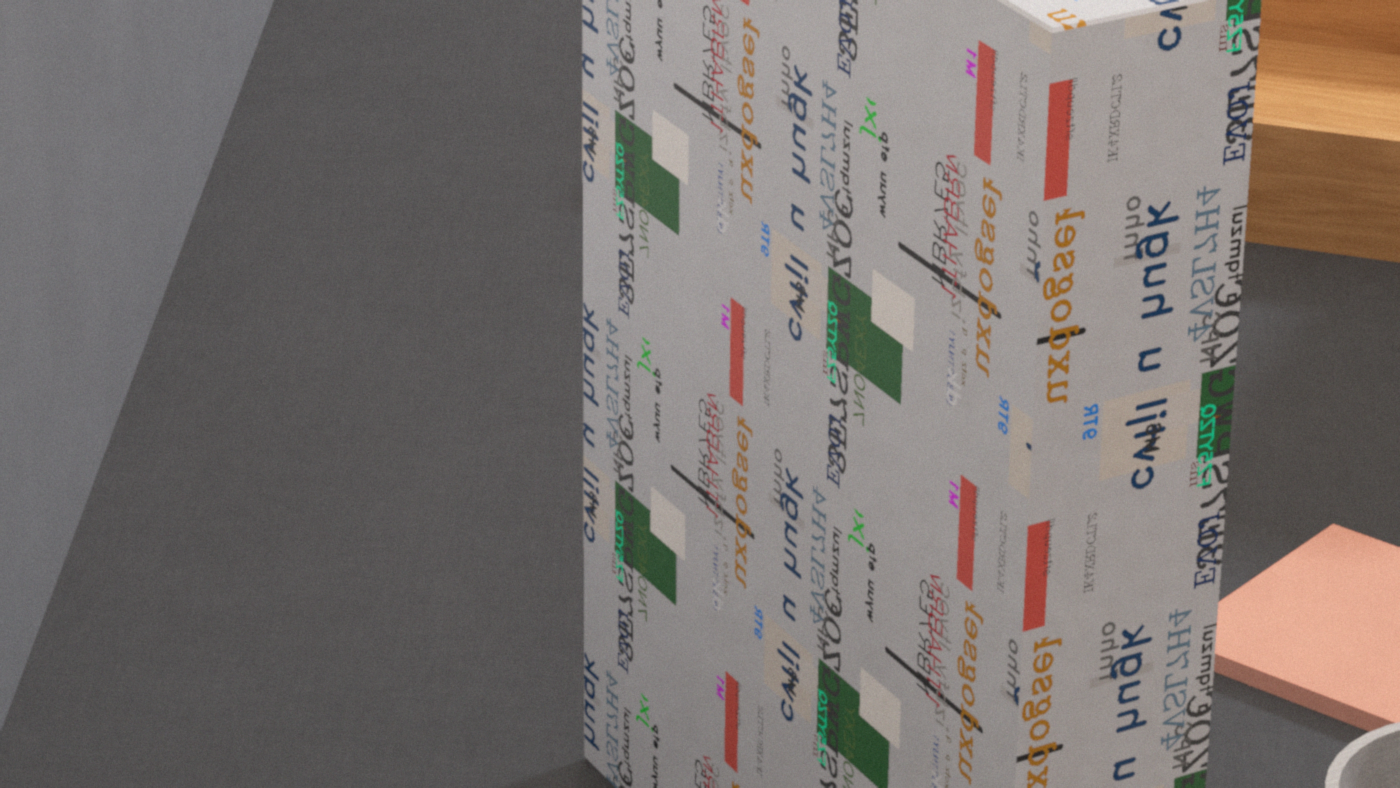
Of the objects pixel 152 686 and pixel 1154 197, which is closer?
pixel 1154 197

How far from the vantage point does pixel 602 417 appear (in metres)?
1.130

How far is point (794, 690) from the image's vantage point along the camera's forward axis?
3.496 ft

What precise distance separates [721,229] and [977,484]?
11.6cm

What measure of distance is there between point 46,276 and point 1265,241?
45.0cm

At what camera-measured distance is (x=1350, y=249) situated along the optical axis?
1479 millimetres

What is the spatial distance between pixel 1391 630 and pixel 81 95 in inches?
16.10

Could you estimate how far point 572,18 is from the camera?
1.665m

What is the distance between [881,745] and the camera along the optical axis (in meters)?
1.032

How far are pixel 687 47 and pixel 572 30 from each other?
0.615 meters

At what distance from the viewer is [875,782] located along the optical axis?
1.038m

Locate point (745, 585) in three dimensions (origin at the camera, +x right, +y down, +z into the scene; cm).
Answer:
(1.1, 4.7, 107.7)

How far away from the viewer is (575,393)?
1383mm

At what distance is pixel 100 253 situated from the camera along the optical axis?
1.325 m

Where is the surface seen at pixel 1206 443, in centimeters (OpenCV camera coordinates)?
(11.1, 1.1, 96.6)

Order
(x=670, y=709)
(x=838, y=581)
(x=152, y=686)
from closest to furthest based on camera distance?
(x=838, y=581) < (x=670, y=709) < (x=152, y=686)

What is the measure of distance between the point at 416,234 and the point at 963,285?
55.9cm

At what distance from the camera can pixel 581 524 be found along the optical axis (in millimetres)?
1305

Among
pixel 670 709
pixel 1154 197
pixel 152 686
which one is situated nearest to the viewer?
pixel 1154 197

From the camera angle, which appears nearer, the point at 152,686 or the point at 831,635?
the point at 831,635

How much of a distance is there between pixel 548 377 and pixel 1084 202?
0.490 metres

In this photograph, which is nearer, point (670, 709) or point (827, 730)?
point (827, 730)

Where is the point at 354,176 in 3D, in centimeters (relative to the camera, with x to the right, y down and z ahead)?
(-12.0, -7.6, 153.1)
